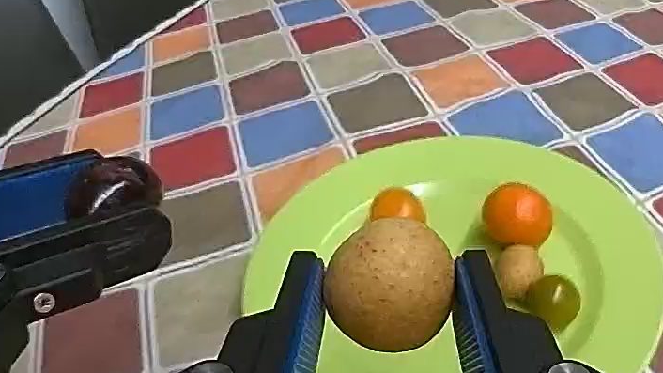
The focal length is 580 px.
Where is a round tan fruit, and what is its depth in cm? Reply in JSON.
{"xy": [390, 287], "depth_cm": 10.5}
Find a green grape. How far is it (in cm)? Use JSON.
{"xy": [554, 301], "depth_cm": 25.2}
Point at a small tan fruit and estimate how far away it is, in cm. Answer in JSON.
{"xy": [518, 265], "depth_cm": 27.6}
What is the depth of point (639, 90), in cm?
44.3
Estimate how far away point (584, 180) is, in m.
0.334
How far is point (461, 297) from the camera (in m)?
0.105
